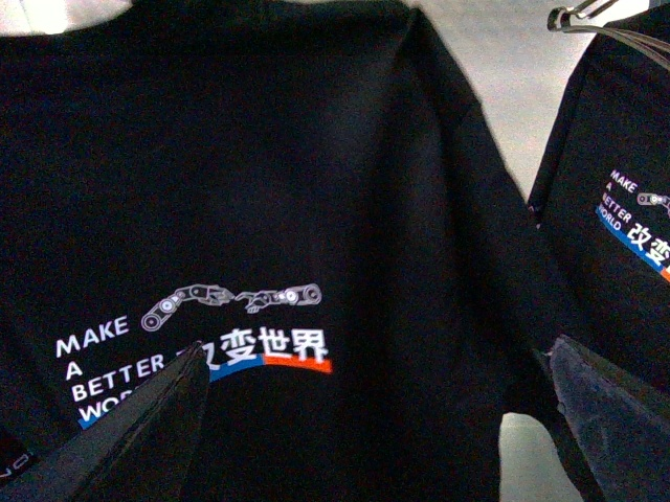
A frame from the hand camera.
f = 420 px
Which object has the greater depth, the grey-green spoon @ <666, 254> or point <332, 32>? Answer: Not in the image.
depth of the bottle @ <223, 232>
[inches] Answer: Not found.
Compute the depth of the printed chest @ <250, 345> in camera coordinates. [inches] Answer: 12.5
